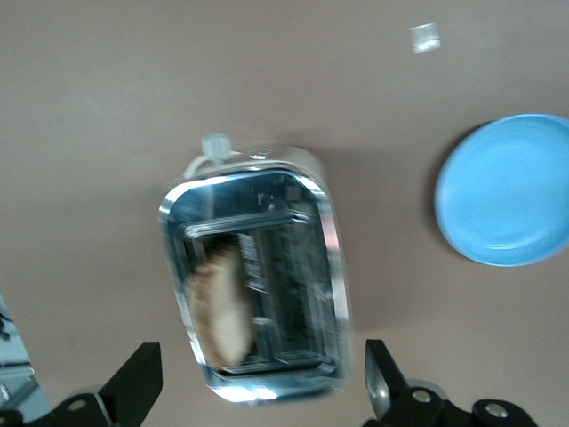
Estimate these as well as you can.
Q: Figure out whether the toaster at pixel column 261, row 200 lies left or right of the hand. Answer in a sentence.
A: The toaster at pixel column 261, row 200 lies to the gripper's left.
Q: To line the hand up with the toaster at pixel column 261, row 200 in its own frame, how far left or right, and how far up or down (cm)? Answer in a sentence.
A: Aligning the claw with the toaster at pixel column 261, row 200 in the gripper's own frame takes 1.1 cm to the left and 6.5 cm up.
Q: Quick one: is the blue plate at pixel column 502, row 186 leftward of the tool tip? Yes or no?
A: No.
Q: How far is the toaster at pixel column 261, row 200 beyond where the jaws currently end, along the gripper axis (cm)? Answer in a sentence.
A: The gripper's remaining advance to be level with the toaster at pixel column 261, row 200 is 13.3 cm.
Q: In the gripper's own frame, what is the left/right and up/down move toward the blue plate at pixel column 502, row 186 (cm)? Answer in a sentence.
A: Aligning the claw with the blue plate at pixel column 502, row 186 in the gripper's own frame takes 29.3 cm to the right and 7.8 cm up.
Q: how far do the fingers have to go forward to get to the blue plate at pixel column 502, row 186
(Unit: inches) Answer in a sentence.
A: The forward offset of the blue plate at pixel column 502, row 186 from the gripper's fingertips along the gripper's pointing direction is 11.6 in.
